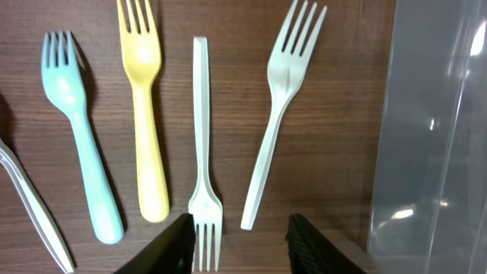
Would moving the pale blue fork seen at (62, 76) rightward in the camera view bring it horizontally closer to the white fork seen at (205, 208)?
yes
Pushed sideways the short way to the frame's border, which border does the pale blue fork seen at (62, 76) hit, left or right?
left
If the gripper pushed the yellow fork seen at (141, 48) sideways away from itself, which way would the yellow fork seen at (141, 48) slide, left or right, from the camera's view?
left
